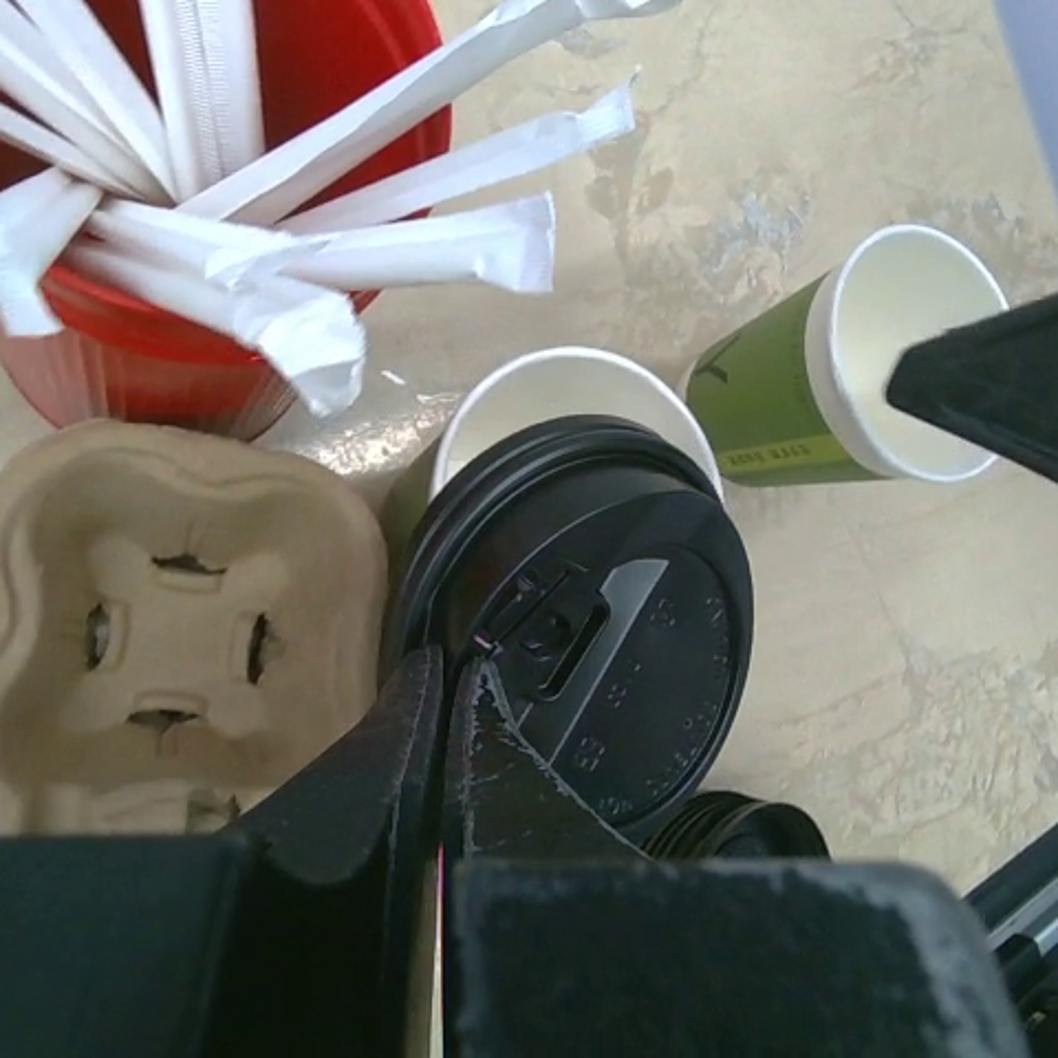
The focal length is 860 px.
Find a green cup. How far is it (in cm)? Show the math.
Position in the image: (785, 395)
Opposite edges: (845, 264), (848, 480)
Span in pixels = √((848 − 845)² + (480 − 264)²) = 216 px
Real span ≈ 7.4 cm
Depth = focal length × real span ÷ span in pixels = 860 × 7.4 ÷ 216 = 29.5 cm
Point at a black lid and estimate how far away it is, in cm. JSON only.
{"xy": [580, 560], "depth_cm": 15.0}
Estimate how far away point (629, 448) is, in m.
0.163
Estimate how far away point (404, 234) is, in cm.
14.8
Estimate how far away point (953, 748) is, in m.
0.428
